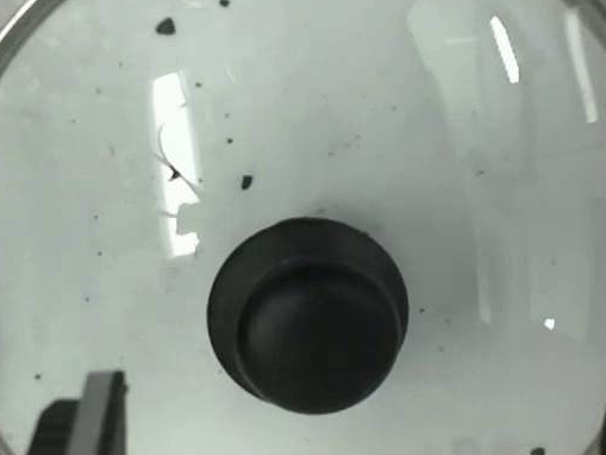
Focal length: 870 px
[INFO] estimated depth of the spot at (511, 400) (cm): 31
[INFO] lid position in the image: (313, 286)
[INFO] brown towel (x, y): brown towel not found
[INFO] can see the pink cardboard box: no
